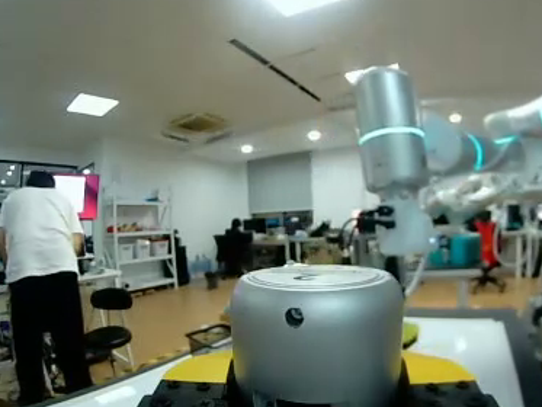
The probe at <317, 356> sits 0.07 meters from the camera.
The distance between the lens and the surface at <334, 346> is 0.07 meters.
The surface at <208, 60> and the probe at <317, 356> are 3.15 meters apart.
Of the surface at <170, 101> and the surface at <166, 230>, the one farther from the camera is the surface at <166, 230>.
